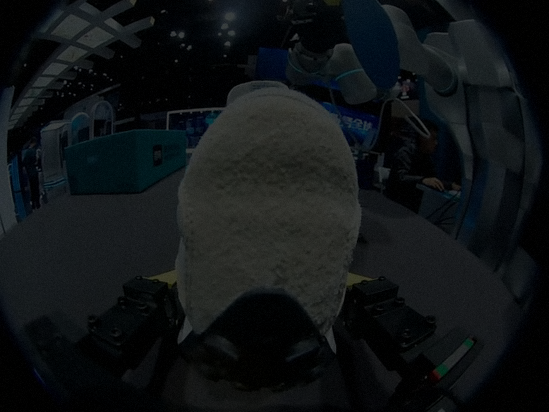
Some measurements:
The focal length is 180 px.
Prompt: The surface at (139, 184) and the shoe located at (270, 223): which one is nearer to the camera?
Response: Of the surface at (139, 184) and the shoe located at (270, 223), the shallower in depth is the shoe located at (270, 223).

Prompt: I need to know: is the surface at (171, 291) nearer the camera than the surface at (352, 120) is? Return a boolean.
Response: True

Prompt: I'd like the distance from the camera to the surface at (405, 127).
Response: The surface at (405, 127) is at a depth of 2853 millimeters.

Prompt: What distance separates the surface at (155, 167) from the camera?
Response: As far as I can tell, the surface at (155, 167) is 390 millimeters from the camera.

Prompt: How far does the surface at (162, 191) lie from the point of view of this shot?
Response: The camera sees the surface at (162, 191) at a depth of 345 millimeters.

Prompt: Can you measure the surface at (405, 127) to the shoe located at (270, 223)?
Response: The distance of the surface at (405, 127) from the shoe located at (270, 223) is about 4431 millimeters.

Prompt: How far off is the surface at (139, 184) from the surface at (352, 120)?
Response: The 3D distance between the surface at (352, 120) and the surface at (139, 184) comes to 2950 millimeters.

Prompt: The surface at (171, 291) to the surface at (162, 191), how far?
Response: Between the surface at (171, 291) and the surface at (162, 191), the distance is 337 millimeters.

